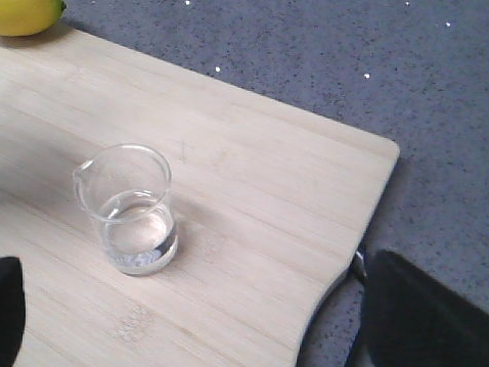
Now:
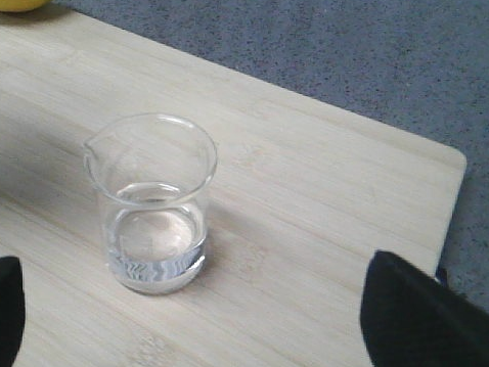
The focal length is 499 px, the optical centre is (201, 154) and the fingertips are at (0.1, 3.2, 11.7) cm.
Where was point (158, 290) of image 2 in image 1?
[142, 272]
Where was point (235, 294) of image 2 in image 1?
[200, 273]
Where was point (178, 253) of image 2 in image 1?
[156, 243]
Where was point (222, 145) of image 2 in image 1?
[197, 149]
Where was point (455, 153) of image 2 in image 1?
[391, 145]
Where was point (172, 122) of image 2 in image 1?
[137, 149]
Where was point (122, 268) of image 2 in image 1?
[114, 257]
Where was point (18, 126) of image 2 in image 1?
[33, 142]
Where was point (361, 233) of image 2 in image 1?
[301, 219]
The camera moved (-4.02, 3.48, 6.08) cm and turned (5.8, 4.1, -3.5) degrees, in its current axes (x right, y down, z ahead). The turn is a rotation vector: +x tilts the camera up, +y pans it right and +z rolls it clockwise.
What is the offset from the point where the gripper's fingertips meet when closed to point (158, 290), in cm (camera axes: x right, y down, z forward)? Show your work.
Match in image 1: (142, 272)
Lens distortion: small
With the camera's turn undone = (142, 272) rotated by (-5.8, -4.1, 3.5) degrees = (94, 323)
Disparity in x = 94 - 158 = -64 px
Pixels from centre = 94 - 201 = -107 px
Depth = (focal length × move right - pixels from centre × move ahead) / disparity = (499 × (-4.02) - (-107) × 6.08) / (-64) = (-2005.98 - (-650.56)) / (-64) = -1355.42 / (-64) = 21.2 cm
Right of the camera = (x - centre x) × depth / focal length = (158 - 201) × 21.2 / 499 = -1.8 cm
Down from the camera = (y - centre y) × depth / focal length = (290 - 154) × 21.2 / 499 = 5.8 cm
From the fingertips = (right, down, depth) - fingertips = (-1.8, 5.8, 21.2) - (0.1, 3.2, 11.7) = (-1.9, 2.6, 9.5) cm
Between the fingers? no
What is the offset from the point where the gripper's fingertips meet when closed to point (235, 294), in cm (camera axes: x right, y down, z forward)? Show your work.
Match in image 1: (200, 273)
Lens distortion: small
With the camera's turn undone = (200, 273) rotated by (-5.8, -4.1, 3.5) degrees = (155, 327)
Disparity in x = 155 - 235 = -80 px
Pixels from centre = 155 - 201 = -46 px
Depth = (focal length × move right - pixels from centre × move ahead) / disparity = (499 × (-4.02) - (-46) × 6.08) / (-80) = (-2005.98 - (-279.68)) / (-80) = -1726.3 / (-80) = 21.6 cm
Right of the camera = (x - centre x) × depth / focal length = (235 - 201) × 21.6 / 499 = 1.5 cm
Down from the camera = (y - centre y) × depth / focal length = (294 - 154) × 21.6 / 499 = 6.1 cm
From the fingertips = (right, down, depth) - fingertips = (1.5, 6.1, 21.6) - (0.1, 3.2, 11.7) = (1.4, 2.9, 9.9) cm
Between the fingers? no
